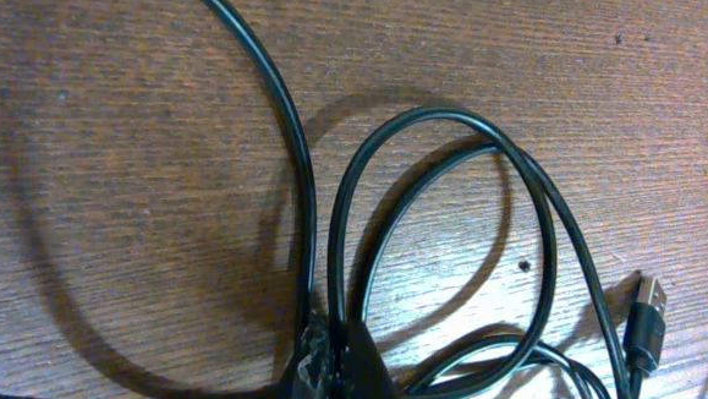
| the spot at pixel <149, 213> depth | 3 inches |
| the spot at pixel <505, 205> distance from the spot at pixel <149, 213> | 4 inches |
| viewer distance to the spot at pixel <621, 39> | 5 inches |
